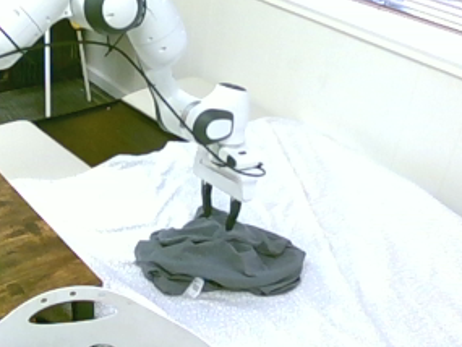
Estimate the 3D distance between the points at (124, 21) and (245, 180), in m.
0.511
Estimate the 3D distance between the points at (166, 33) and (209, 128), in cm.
25.4
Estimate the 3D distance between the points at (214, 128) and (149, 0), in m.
0.333
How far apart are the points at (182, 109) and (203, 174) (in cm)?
22.1
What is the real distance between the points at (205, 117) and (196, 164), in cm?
23.8
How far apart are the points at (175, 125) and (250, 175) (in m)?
0.205
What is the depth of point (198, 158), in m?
1.573
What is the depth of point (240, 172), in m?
1.438
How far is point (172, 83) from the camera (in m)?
1.428
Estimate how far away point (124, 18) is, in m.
1.085
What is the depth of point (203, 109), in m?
1.376
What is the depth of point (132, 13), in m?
1.091
